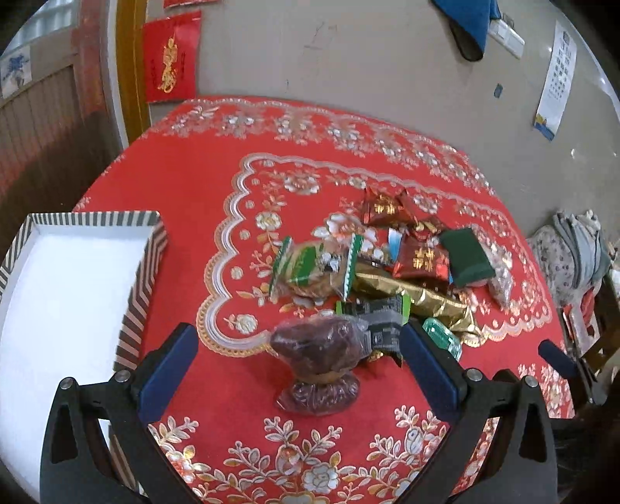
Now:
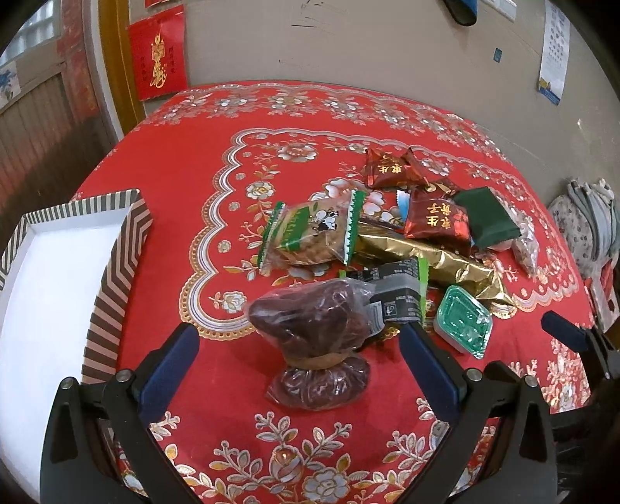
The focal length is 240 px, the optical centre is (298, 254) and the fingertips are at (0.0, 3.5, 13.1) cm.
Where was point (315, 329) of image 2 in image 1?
[323, 354]
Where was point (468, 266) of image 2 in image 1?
[444, 303]
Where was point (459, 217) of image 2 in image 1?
[441, 261]
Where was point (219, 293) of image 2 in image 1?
[233, 315]
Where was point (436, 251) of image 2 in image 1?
[418, 290]
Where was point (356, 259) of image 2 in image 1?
[351, 293]
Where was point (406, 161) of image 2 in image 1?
[399, 202]
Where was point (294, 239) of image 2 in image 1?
[303, 275]
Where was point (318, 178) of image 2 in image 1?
[320, 213]
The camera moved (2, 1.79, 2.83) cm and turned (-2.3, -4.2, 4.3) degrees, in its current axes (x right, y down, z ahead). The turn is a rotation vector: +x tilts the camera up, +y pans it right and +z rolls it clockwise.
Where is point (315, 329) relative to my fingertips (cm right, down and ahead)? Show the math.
Same point in image 1: (323, 354)
Lens distortion: small
Without the rotation = (323, 354) rotated by (2.3, 4.2, -4.3) degrees = (347, 341)
Disparity in x = 347 - 315 = 32 px
Pixels from centre = 347 - 298 = 49 px
Depth = (focal length · move right - pixels from centre · move ahead) / disparity = (240 · 2 - 49 · 2.83) / 32 = (480 - 138.67) / 32 = 341.33 / 32 = 10.7 cm
Right of the camera ≈ 0.8 cm
Down from the camera ≈ 3.5 cm
Offset = (right, down, depth) - fingertips = (0.8, 3.5, 10.7) - (0.0, 3.5, 13.1) = (0.8, 0.0, -2.4) cm
Between the fingers? yes
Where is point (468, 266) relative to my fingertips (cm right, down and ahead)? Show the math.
Same point in image 1: (444, 303)
Lens distortion: too large to triangulate
Depth ≈ 15.2 cm
Right of the camera ≈ 13.3 cm
Down from the camera ≈ 1.0 cm
Offset = (right, down, depth) - fingertips = (13.3, 1.0, 15.2) - (0.0, 3.5, 13.1) = (13.3, -2.5, 2.1) cm
Between the fingers? no
